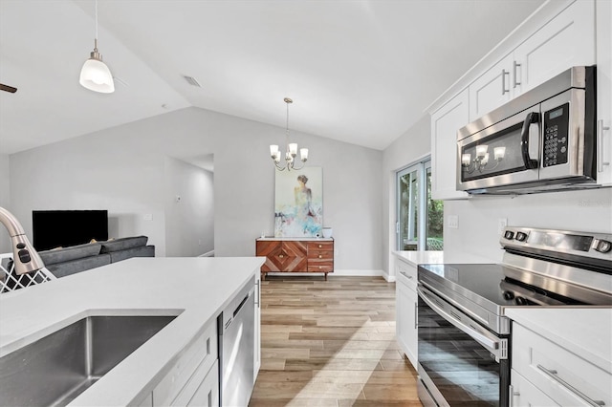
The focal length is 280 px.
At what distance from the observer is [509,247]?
5.49 feet

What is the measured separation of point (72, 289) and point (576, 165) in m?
2.16

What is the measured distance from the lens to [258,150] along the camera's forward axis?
5242 mm

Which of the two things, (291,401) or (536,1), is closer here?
(536,1)

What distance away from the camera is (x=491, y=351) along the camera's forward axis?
1.06 metres

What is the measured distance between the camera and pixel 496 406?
106cm

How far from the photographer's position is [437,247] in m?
3.40

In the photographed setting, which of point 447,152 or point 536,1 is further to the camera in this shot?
point 447,152

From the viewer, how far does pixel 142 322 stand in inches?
41.2

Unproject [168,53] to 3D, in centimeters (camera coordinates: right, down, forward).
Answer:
(-166, -181, 333)

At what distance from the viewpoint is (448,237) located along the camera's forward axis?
2572 millimetres

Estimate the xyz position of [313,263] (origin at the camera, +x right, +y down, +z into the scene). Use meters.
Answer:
(0.12, 1.03, 4.75)

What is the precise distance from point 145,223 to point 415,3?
5564 mm

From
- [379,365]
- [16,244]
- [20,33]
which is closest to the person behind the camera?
[16,244]

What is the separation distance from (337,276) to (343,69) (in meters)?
3.61

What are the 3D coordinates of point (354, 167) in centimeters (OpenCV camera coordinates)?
(91, -68, 519)

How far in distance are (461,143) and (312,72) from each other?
1720mm

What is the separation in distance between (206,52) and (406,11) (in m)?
2.26

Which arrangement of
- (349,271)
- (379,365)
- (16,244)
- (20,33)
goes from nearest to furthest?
(16,244) < (379,365) < (20,33) < (349,271)

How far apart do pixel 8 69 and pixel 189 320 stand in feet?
14.6

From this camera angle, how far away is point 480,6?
1.51 metres

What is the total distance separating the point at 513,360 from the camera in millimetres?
1007

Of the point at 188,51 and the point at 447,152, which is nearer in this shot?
the point at 447,152
